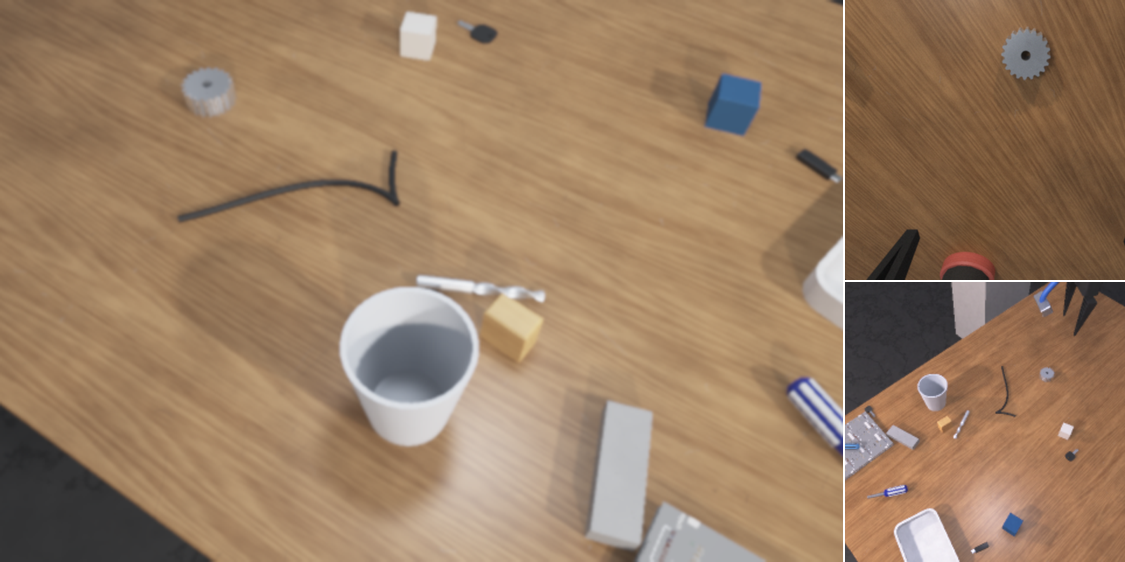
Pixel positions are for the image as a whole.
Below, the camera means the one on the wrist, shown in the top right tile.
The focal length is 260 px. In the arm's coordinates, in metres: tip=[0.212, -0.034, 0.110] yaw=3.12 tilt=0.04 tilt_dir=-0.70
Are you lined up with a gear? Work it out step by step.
Gear: pixel (1022, 61)
Going straight down, the gripper lands at: (1030, 75)
Gap right in the picture: about -0.007 m
Gap up in the picture: about 0.020 m
Picture right, in the arm's axes = (cos(yaw), sin(yaw)) = (cos(3.12), sin(3.12)) = (-1.000, 0.022)
Picture up, in the arm's axes = (-sin(yaw), cos(yaw)) = (-0.022, -1.000)
Move = gap right * picture right + gap up * picture up = -0.007 * (-1.000, 0.022) + 0.020 * (-0.022, -1.000) = (0.007, -0.020) m
Goal = tip + move = (0.212, -0.034) + (0.007, -0.020) = (0.219, -0.054) m
Length of the move = sqrt(0.007^2 + (-0.020)^2) = 0.021 m
Lined up (within 0.02 m)? 0.021 >= 0.02, so no
